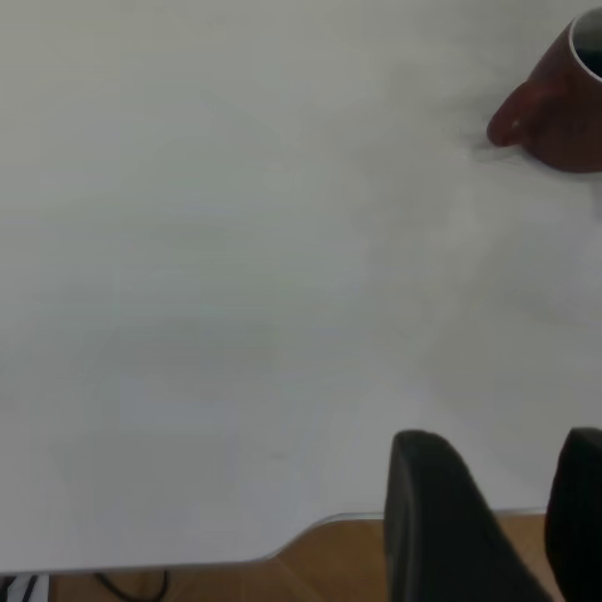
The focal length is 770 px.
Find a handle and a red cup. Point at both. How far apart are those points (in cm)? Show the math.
Handle: pixel (522, 105), depth ≈ 52.7 cm
Red cup: pixel (549, 116), depth ≈ 53.7 cm
Difference across the image ≈ 2.4 cm
Depth difference = 53.7 − 52.7 = 1.0 cm
Distance = √(difference across the image² + depth difference²) = √(2.4² + 1.0²) = 2.6 cm
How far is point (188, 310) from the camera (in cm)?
52.5
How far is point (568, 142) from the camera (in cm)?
54.6
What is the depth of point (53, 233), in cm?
55.0
